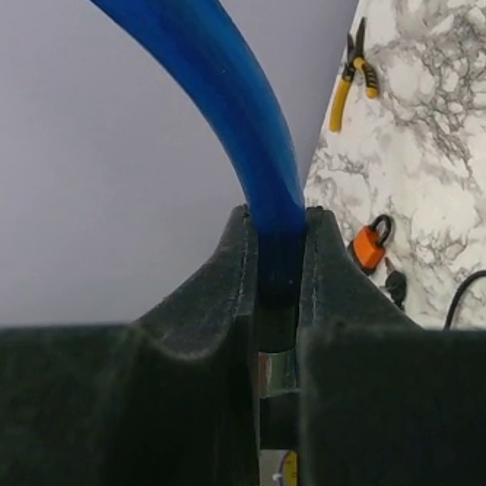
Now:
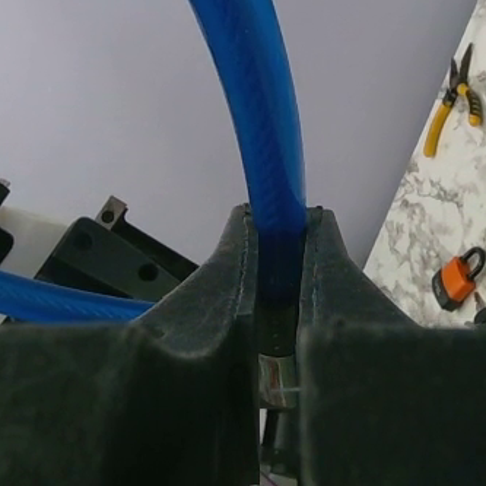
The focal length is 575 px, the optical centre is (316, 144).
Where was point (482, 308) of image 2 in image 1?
[392, 272]
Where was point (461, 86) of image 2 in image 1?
[358, 60]
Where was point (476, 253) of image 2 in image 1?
[383, 220]
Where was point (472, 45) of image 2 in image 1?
[364, 19]
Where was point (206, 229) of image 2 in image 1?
[124, 229]
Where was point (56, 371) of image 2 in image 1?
on the gripper
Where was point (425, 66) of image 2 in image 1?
[324, 43]
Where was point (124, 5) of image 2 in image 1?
[6, 10]
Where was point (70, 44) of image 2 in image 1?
out of view
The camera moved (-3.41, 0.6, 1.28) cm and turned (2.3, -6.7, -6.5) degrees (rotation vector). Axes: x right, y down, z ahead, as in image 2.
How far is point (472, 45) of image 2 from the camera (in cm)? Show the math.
Match in image 1: (364, 19)
Lens distortion: small
Without the rotation = (364, 19) rotated by (-2.3, 6.7, 6.5) degrees = (445, 51)
Parallax in x = 445 − 472 = -27 px
Pixels from centre = 445 − 316 = 129 px
Depth = (focal length × move right − pixels from centre × move ahead) / parallax = (575 × (-3.41) − 129 × 1.28) / (-27) = (-1960.75 − 165.12) / (-27) = -2125.87 / (-27) = 78.7 cm
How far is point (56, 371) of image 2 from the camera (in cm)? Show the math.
Match in image 1: it moves with the camera, so can't triangulate
Depth ≈ 3.4 cm
